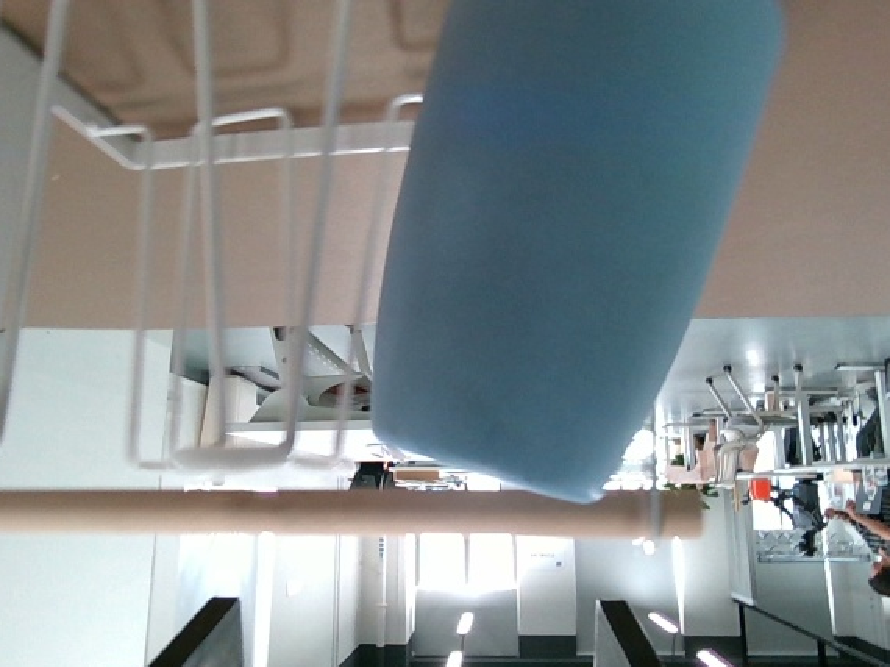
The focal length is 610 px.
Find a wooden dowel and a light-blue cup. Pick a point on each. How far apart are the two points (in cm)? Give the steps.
Wooden dowel: pixel (270, 514), depth ≈ 17.7 cm
Light-blue cup: pixel (567, 235), depth ≈ 14.9 cm
Offset across the image ≈ 11.1 cm
Depth offset = 17.7 − 14.9 = 2.8 cm
Distance = √(offset across the image² + depth offset²) = √(11.1² + 2.8²) = 11.4 cm
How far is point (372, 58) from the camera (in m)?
0.230
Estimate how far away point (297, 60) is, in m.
0.231
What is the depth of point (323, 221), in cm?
35.4
